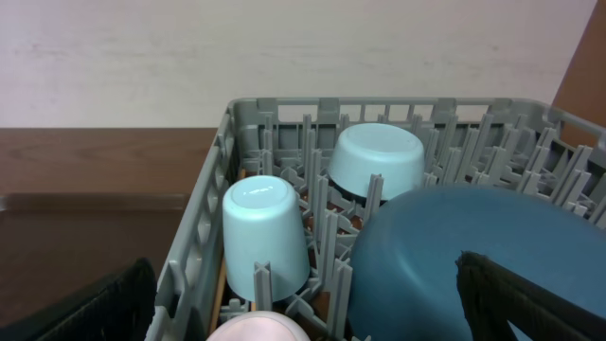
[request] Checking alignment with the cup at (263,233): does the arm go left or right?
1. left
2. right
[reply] 1
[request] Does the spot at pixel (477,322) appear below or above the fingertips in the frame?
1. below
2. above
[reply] 1
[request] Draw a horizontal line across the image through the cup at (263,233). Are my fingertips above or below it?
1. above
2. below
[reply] 2
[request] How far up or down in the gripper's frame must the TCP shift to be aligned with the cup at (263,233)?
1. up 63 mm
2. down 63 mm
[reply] 2
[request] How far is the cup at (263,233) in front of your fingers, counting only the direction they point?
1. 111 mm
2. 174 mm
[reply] 1
